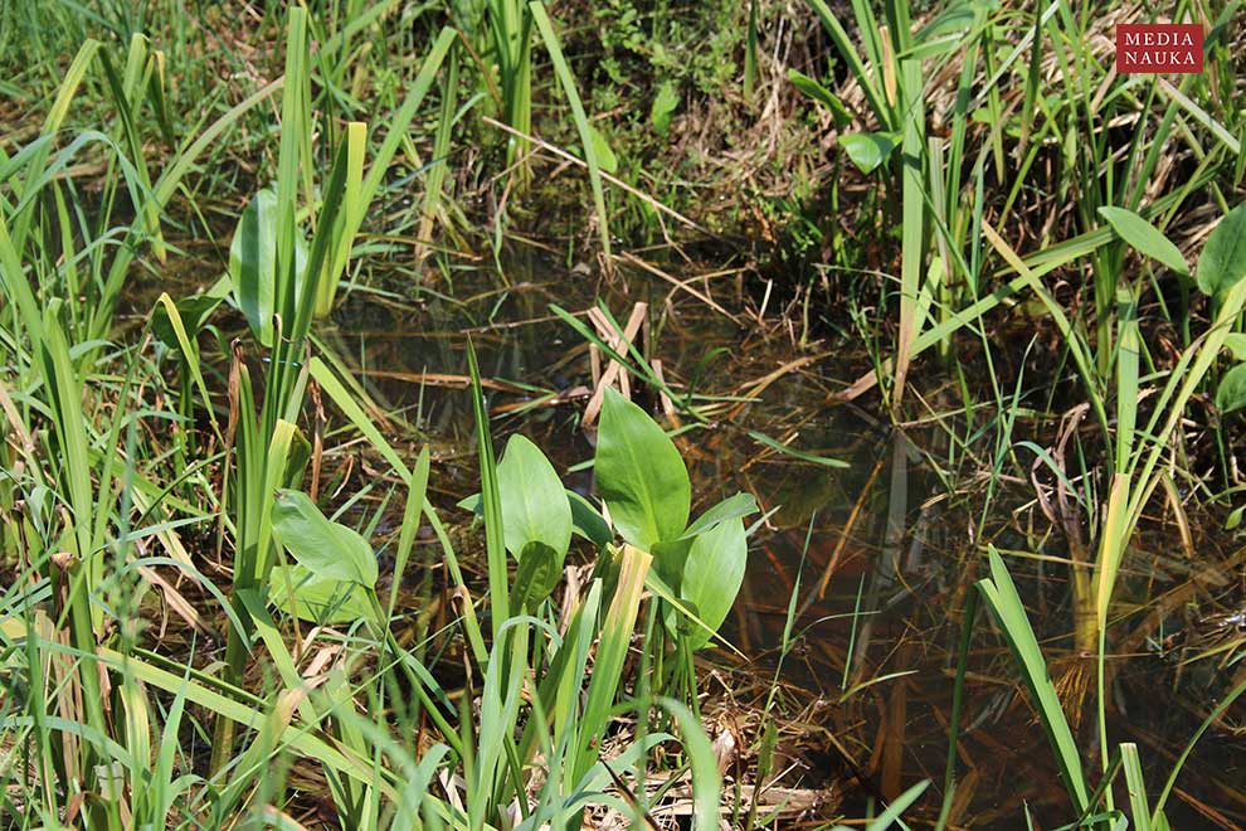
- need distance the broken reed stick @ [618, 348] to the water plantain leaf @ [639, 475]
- Somewhere around 0.51 m.
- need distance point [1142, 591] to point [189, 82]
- Somewhere around 1.45 m.
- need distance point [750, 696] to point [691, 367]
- Somewhere around 0.53 m.
